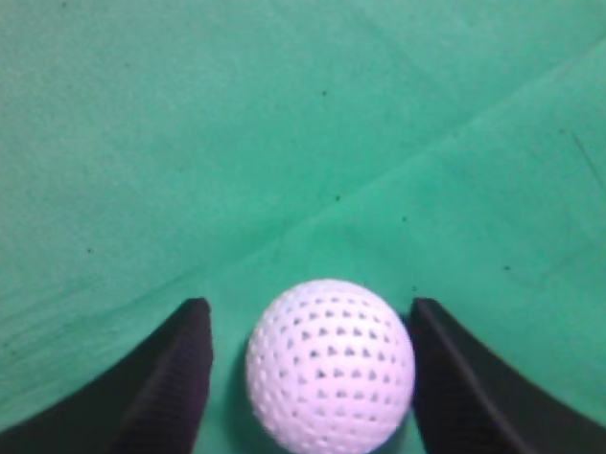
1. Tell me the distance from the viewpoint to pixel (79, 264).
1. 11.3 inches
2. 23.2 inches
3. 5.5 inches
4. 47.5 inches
3
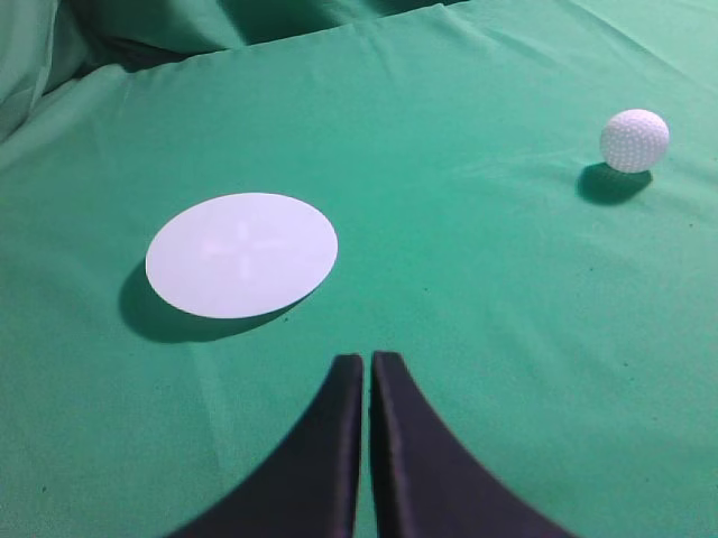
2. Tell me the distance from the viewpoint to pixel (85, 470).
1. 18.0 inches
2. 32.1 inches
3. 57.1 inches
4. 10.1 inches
4
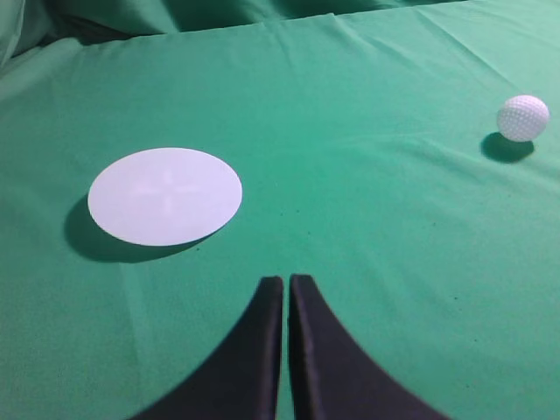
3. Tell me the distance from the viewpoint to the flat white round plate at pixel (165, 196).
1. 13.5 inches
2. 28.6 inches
1
